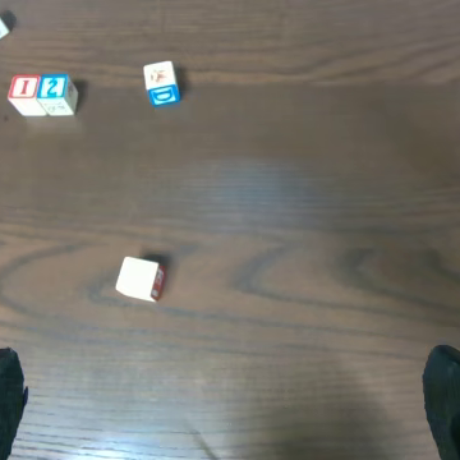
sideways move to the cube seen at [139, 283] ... Left 0.067 m
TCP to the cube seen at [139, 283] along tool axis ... 0.229 m
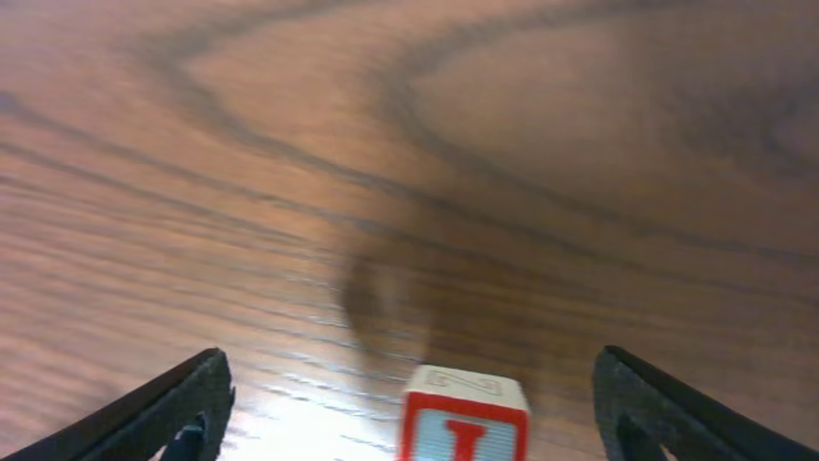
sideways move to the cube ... Right 0.014 m
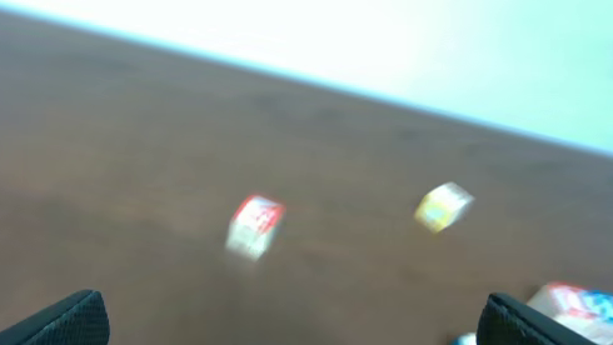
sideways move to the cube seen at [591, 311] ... Right 0.239 m
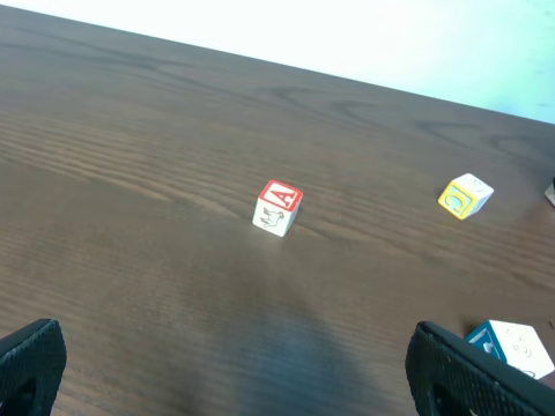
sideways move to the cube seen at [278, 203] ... Right 0.037 m
